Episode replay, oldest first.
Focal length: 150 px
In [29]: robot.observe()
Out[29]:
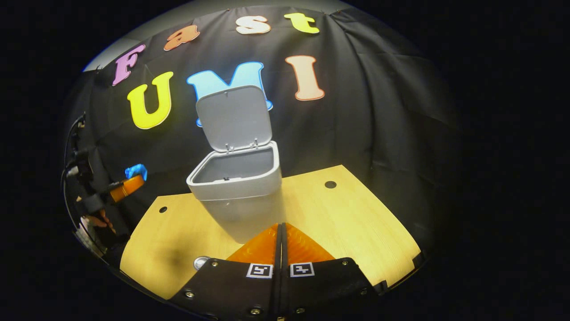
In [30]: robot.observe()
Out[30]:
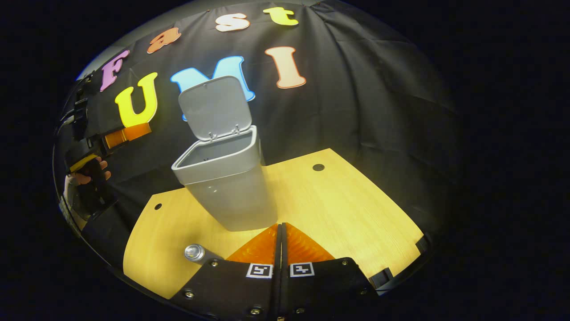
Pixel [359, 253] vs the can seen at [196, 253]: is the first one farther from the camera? yes
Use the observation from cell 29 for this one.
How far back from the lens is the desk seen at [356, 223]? Close to 37.5 centimetres.
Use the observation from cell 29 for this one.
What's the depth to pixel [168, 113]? Roughly 45.4 centimetres.
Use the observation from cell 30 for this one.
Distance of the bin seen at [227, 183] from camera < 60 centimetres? yes
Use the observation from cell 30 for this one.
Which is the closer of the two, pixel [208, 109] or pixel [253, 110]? Pixel [208, 109] is closer to the camera.
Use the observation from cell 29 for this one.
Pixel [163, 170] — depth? Around 55.0 centimetres.
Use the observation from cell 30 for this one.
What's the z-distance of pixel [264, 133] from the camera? It's about 66.6 centimetres away.
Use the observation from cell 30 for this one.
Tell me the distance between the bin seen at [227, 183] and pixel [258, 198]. Estimated: 9.3 centimetres.
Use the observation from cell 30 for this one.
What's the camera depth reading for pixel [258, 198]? The depth is 33.4 centimetres.
